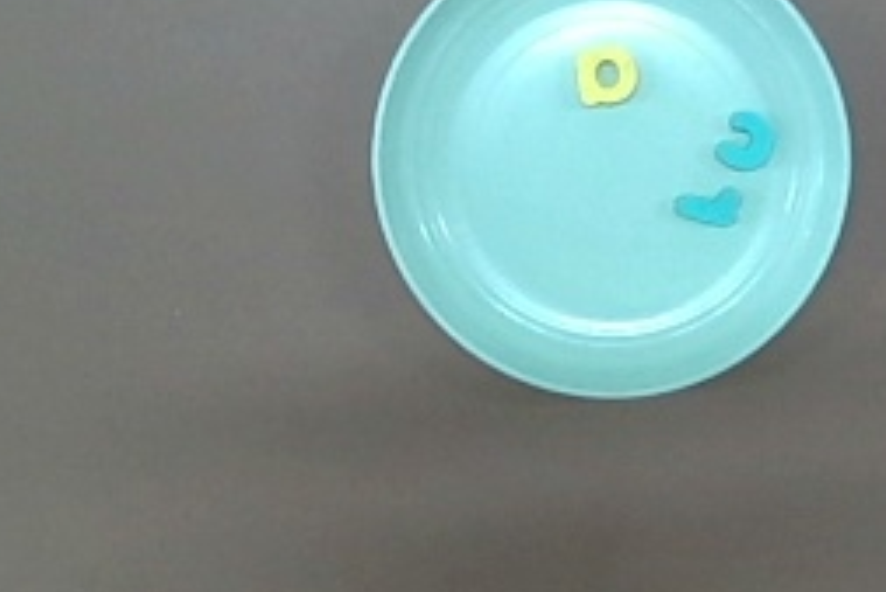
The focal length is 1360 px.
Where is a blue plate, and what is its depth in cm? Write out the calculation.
Position in the image: (611, 127)
Edge pixels: (372, 161), (849, 161)
Size in pixels = 849 - 372 = 477 px
True size: about 19.7 cm
Distance = focal length * true size / size in pixels = 1360 * 19.7 / 477 = 56.2 cm
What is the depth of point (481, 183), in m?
0.580
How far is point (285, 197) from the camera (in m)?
0.587
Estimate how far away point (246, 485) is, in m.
0.604
